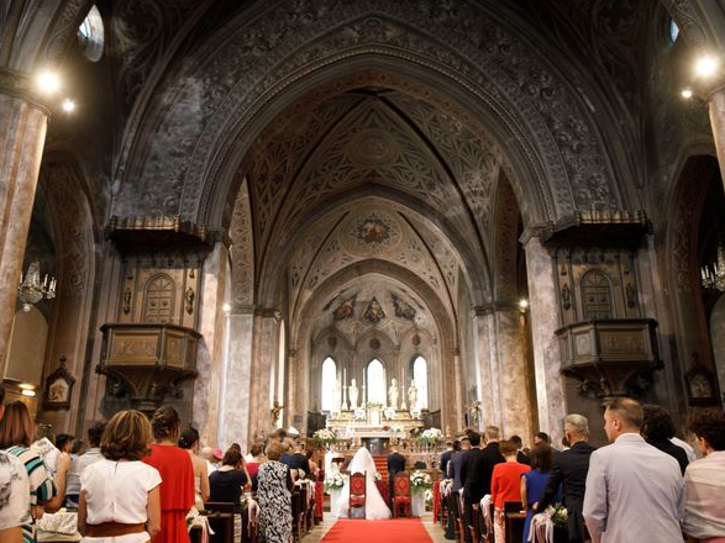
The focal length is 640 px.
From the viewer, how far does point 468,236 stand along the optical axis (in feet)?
64.2

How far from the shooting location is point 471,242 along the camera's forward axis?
19547 mm

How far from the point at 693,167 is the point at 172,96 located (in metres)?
10.3

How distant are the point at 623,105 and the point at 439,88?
374cm

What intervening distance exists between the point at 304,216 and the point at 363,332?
1611 cm

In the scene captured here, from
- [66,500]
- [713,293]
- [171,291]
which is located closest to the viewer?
[66,500]

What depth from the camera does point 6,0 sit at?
8.43 metres

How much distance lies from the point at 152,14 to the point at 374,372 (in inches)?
1046

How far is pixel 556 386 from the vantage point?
37.3ft

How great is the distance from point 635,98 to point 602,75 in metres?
0.81

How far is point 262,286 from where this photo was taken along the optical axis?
19.4 m

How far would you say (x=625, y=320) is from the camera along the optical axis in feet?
35.7

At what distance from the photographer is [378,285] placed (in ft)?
104

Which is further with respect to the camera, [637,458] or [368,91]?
[368,91]

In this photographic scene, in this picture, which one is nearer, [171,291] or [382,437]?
[171,291]

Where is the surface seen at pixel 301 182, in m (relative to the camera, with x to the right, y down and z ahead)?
(-1.82, -2.69, 19.12)

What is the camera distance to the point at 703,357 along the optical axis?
1113 centimetres

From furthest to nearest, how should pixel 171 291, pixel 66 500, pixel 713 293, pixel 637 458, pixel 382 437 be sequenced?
pixel 382 437
pixel 713 293
pixel 171 291
pixel 66 500
pixel 637 458

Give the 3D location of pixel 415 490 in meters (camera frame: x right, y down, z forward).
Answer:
(1.30, 5.34, 15.48)

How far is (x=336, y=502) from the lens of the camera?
15222 mm

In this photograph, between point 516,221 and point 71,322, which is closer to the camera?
point 71,322

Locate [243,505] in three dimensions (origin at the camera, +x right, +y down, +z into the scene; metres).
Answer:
(-1.41, 2.79, 7.60)

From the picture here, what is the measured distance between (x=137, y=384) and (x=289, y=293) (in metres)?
13.5
